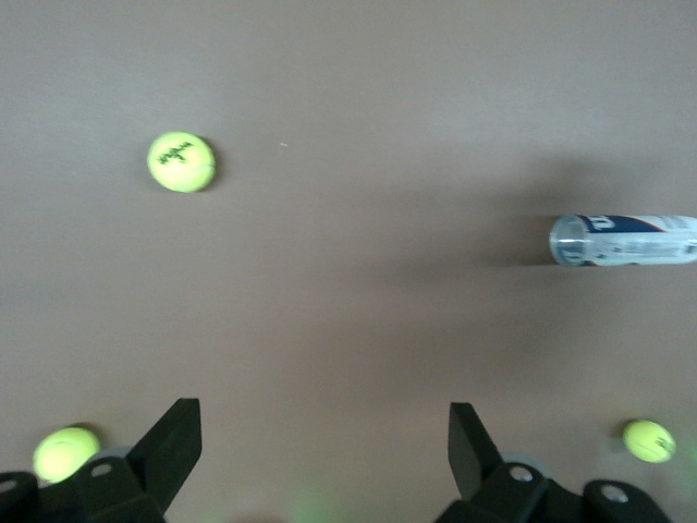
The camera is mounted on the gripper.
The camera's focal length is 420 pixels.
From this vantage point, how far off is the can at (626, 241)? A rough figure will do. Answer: about 53 cm
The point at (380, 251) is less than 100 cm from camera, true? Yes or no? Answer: yes
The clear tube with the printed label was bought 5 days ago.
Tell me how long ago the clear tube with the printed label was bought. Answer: 5 days ago
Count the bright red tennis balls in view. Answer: None; the balls are yellow-green.
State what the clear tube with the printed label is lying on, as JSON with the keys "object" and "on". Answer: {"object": "clear tube with printed label", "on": "plain greyish surface"}
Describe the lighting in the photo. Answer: Fairly dim, with soft shadows
